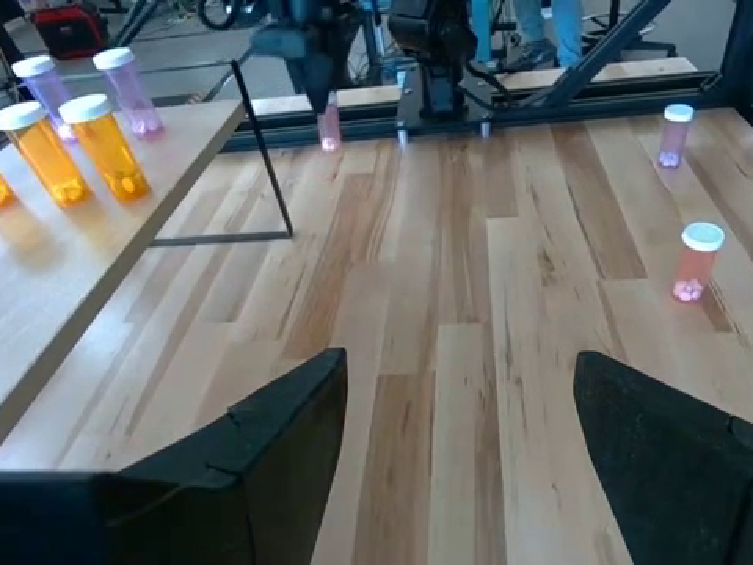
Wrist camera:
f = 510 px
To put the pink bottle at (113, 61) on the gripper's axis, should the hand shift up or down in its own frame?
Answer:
up
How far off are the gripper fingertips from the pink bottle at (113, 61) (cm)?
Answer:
40.3
